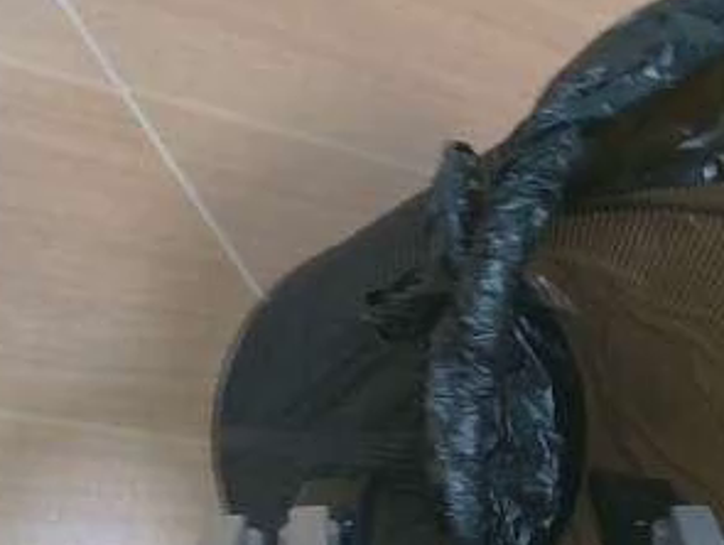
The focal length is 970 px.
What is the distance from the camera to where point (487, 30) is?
1.749 feet

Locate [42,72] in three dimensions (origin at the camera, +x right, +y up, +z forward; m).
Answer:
(-0.137, 0.086, 0.428)

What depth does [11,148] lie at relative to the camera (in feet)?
1.374

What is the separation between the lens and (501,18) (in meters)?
0.538

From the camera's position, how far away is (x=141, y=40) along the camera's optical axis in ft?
1.470

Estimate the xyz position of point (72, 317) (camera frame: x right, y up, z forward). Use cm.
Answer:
(-12.2, -1.9, 42.2)

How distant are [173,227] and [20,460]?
4.65 inches

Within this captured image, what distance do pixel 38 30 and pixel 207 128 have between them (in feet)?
0.273

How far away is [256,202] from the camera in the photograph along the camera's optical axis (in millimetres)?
465

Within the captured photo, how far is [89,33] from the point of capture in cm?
43.9

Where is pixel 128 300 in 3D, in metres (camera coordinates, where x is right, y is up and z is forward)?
(-0.101, -0.012, 0.433)

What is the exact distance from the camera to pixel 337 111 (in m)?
0.488

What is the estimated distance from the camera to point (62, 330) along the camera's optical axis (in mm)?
419

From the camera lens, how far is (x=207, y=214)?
0.454 meters
